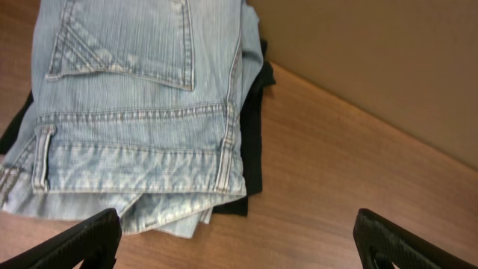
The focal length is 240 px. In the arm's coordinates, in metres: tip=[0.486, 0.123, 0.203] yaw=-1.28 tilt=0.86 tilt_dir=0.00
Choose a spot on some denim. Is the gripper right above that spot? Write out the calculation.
Denim: pixel (146, 64)
Spot straight below the gripper: (183, 222)
Gap right in the image ~ -0.054 m
Gap up in the image ~ 0.144 m
Image right, in the arm's axes = (cos(yaw), sin(yaw)) = (cos(-1.28), sin(-1.28)) = (0.287, -0.958)
Image up, in the arm's axes = (-sin(yaw), cos(yaw)) = (0.958, 0.287)
Move = gap right * image right + gap up * image up = -0.054 * (0.287, -0.958) + 0.144 * (0.958, 0.287) = (0.122, 0.093) m
Target = tip + move = (0.486, 0.123) + (0.122, 0.093) = (0.608, 0.216) m
Distance to move = sqrt(0.122**2 + 0.093**2) = 0.153 m
Lined up (within 0.02 m)? 0.153 >= 0.02, so no
